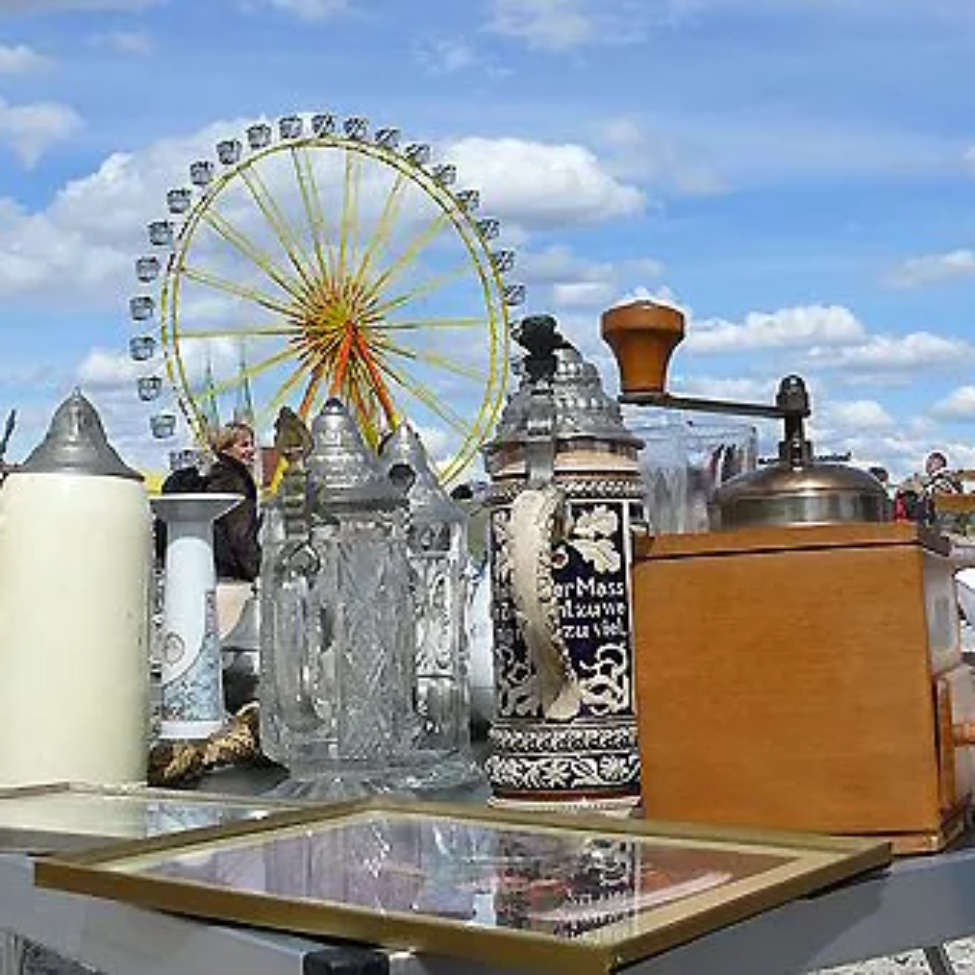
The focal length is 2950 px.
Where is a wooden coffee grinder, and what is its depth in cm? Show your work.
Position in the image: (794, 641)
Edge pixels: (638, 301), (898, 849)
Size in pixels = √((898 - 638)² + (849 - 301)²) = 607 px
Actual size ≈ 24.6 cm
Distance = focal length · actual size / size in pixels = 2950 · 24.6 / 607 = 119.6 cm
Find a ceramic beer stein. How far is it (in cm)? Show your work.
Position in the image: (561, 587)
Edge pixels: (543, 315), (566, 806)
Size in pixels = √((566 - 543)² + (806 - 315)²) = 492 px
Actual size ≈ 22.5 cm
Distance = focal length · actual size / size in pixels = 2950 · 22.5 / 492 = 134.9 cm
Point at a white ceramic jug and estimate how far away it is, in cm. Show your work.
Position in the image: (56, 612)
Edge pixels: (56, 780), (70, 396)
Size in pixels = √((70 - 56)² + (780 - 396)²) = 384 px
Actual size ≈ 18.9 cm
Distance = focal length · actual size / size in pixels = 2950 · 18.9 / 384 = 145.2 cm
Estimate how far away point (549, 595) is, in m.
1.330
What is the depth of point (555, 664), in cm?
134.3
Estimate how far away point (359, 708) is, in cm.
144.1
